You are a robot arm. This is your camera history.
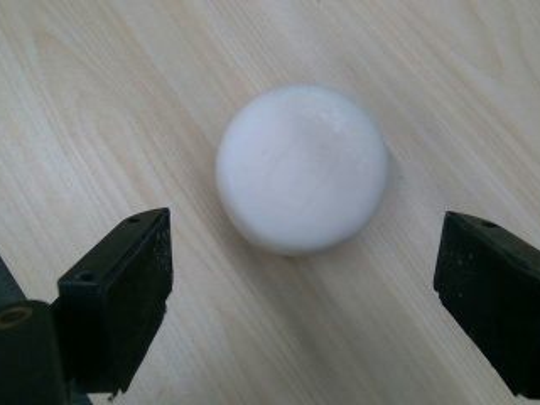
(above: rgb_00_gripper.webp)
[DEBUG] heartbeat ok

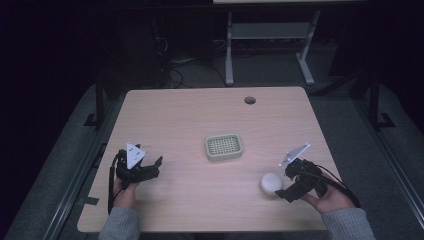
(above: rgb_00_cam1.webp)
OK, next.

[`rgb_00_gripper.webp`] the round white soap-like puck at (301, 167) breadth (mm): 63
